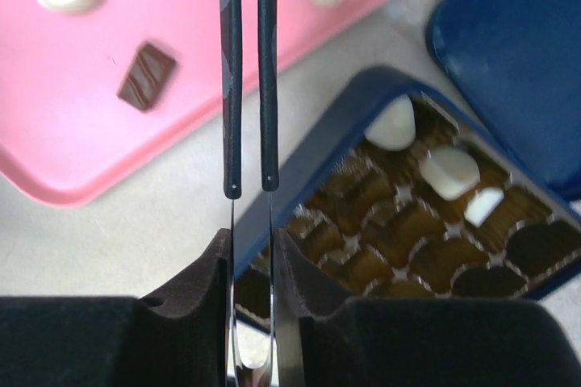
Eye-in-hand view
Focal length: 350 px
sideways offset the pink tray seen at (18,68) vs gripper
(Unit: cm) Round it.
Maybe 14 cm left.
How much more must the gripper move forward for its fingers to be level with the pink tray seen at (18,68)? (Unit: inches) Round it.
Around 4 in to go.
